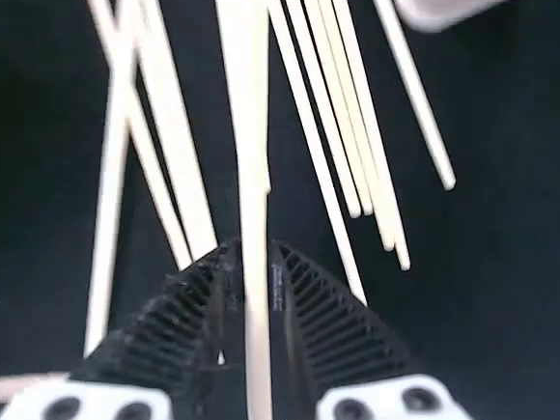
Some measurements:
How much extra depth does the surface at (489, 387) have over the surface at (34, 11)? Use a full sentence.
Seen from the camera, the surface at (489, 387) lies further off than the surface at (34, 11) by about 82 mm.
Judging by depth only, is the surface at (448, 283) nearer to the viewer than the surface at (139, 167)? (Y/N)
N
Estimate the distance between the camera and the surface at (148, 223). Use a full sentence.
From the lens, the surface at (148, 223) is about 192 mm away.
Judge whether the surface at (401, 197) lies more than 400 mm away from the camera. (Y/N)
N
Camera-to-surface at (40, 277) range? Use a full sentence.
From the lens, the surface at (40, 277) is about 187 mm away.
what's the real distance the surface at (148, 223) to the surface at (34, 11)
Use a full sentence.
A straight line from the surface at (148, 223) to the surface at (34, 11) would be 93 mm long.
